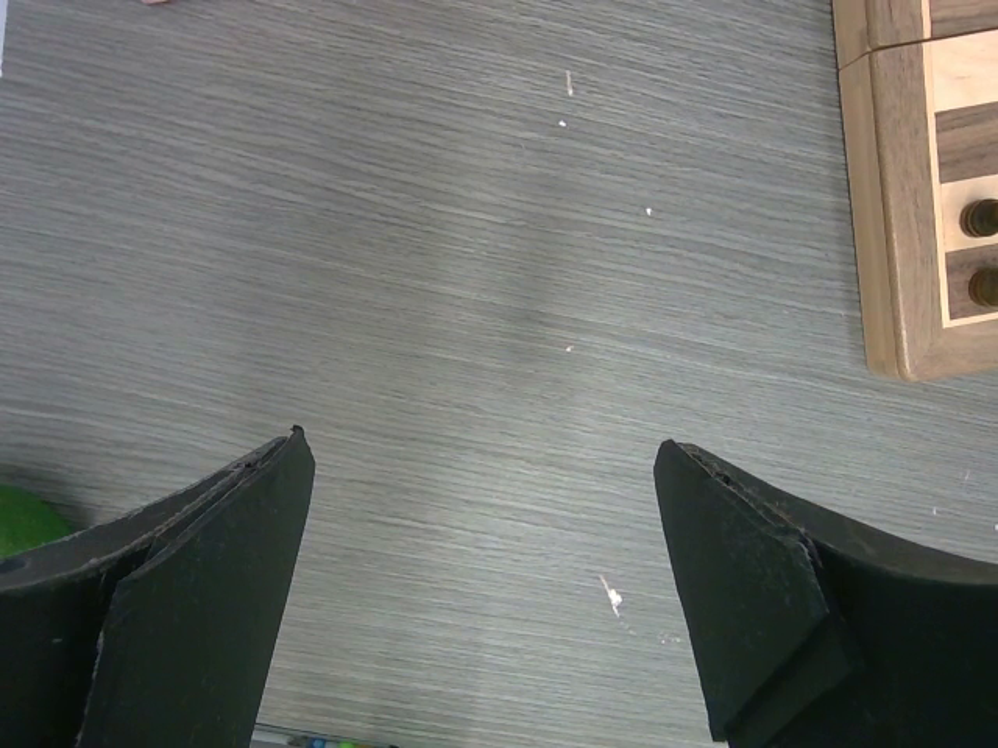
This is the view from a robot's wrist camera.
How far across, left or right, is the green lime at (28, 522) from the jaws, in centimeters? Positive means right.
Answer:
-19.3
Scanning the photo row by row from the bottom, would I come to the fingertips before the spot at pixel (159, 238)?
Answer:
yes
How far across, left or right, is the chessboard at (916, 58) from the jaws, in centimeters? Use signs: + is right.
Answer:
17.7
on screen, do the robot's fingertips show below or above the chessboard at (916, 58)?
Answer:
below
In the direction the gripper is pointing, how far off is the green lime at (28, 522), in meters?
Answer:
0.035
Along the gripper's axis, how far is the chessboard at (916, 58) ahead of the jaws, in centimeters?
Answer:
17.9
